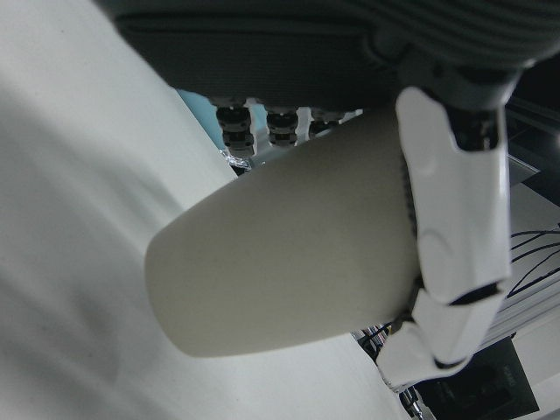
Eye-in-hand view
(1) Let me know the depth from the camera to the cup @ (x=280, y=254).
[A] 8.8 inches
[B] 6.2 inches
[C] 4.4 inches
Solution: C
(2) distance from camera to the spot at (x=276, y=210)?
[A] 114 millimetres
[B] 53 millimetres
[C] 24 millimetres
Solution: A
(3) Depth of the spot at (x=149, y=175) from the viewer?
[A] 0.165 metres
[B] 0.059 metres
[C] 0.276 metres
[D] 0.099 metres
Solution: C
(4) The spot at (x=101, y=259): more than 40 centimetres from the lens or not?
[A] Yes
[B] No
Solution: B
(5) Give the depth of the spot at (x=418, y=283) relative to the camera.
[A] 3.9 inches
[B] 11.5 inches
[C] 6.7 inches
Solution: A
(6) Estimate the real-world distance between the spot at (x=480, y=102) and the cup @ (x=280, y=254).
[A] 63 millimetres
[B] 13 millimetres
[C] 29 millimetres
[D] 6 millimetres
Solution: A
